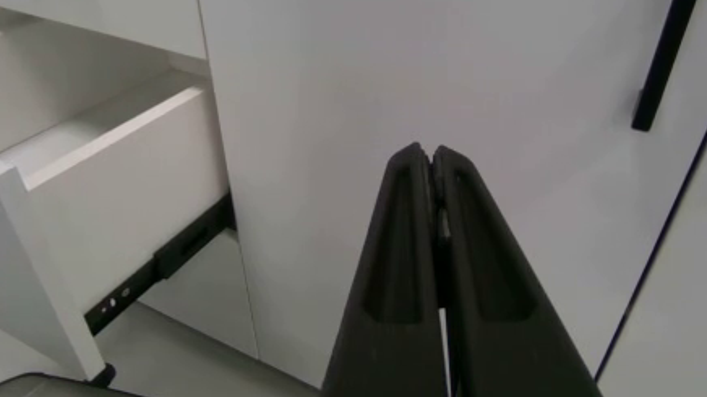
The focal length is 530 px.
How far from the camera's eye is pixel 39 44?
0.676 m

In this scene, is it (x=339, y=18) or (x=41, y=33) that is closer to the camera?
(x=339, y=18)

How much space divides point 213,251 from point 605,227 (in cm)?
44.8

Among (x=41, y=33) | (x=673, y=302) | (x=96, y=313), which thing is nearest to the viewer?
(x=673, y=302)

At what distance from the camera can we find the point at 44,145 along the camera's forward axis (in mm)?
692

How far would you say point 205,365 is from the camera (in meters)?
0.822

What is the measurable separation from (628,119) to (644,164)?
0.036 meters

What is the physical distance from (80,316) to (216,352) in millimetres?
395

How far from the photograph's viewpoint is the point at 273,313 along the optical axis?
0.661 metres

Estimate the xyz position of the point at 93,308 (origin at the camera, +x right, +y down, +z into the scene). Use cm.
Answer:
(-22.8, 9.7, 48.4)

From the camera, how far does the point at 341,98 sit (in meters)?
0.428

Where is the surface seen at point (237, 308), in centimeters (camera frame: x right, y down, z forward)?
(-14.9, 14.2, 70.0)

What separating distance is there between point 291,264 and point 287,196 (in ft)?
0.313

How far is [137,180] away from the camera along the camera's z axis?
0.481 metres

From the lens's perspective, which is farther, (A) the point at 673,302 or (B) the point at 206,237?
(B) the point at 206,237

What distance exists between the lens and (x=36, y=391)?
0.591m

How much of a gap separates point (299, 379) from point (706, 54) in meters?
0.678

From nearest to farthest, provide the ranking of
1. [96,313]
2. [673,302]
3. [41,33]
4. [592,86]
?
[592,86]
[673,302]
[96,313]
[41,33]

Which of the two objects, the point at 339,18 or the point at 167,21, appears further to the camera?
the point at 167,21

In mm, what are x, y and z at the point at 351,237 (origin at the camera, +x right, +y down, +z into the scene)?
(-2, 38, 516)

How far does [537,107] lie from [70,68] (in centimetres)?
63.2

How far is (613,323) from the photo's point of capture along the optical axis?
0.435m

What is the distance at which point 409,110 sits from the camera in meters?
0.404
